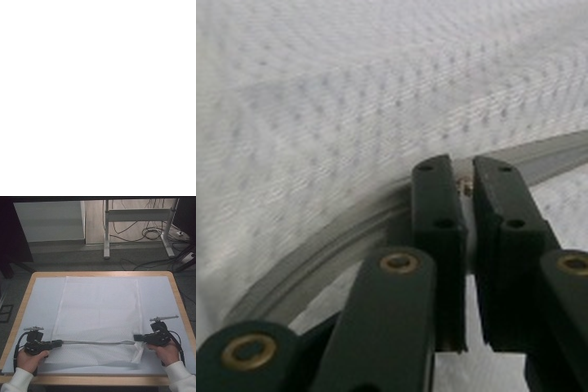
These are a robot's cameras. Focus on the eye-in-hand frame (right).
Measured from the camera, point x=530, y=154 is 15 cm away.
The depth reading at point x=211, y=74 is 11 cm.
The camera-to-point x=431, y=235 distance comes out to 8 cm.
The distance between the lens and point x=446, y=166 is 11 cm.
